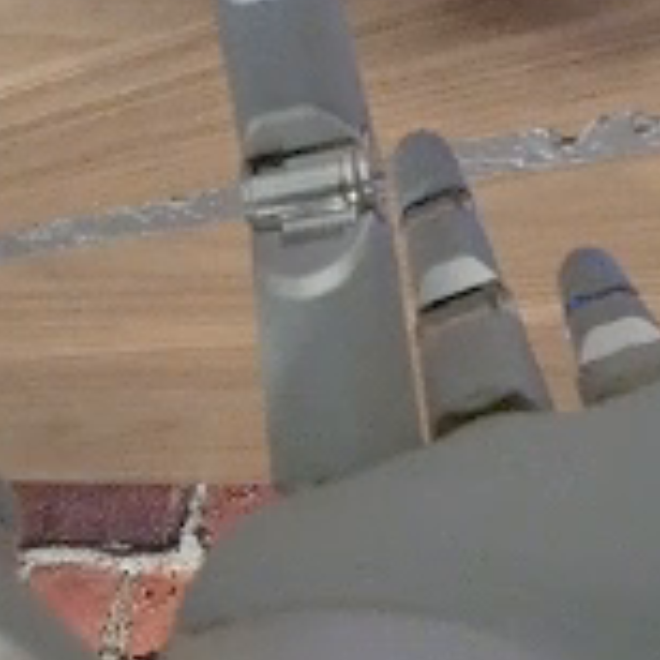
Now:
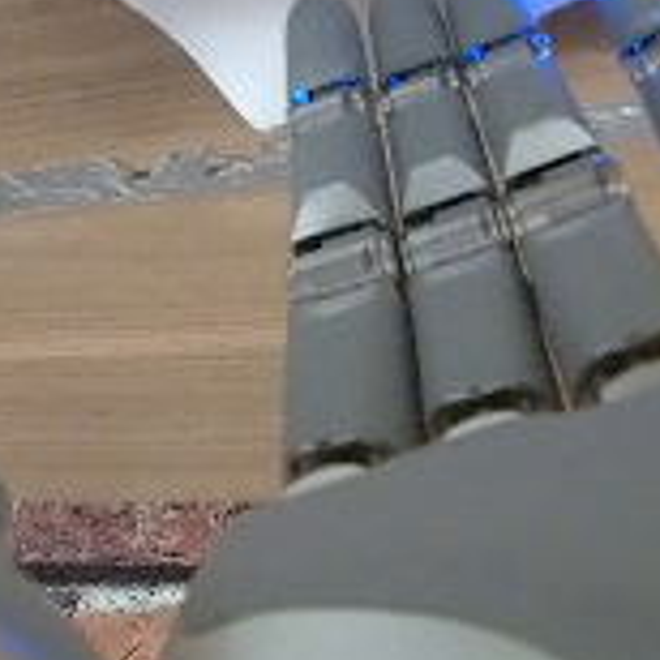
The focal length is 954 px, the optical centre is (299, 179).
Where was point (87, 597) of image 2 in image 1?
hidden
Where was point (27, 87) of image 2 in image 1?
[483, 64]
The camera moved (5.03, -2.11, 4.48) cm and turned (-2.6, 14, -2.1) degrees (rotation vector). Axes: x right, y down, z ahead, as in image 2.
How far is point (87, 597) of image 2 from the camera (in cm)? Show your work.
Same point in image 1: hidden, so can't triangulate
Depth by eye ≈ 47.7 cm
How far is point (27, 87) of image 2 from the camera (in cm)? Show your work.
Same point in image 1: (483, 64)
Lens distortion: small, but non-square pixels can throw off triangulation
Depth by eye ≈ 22.3 cm
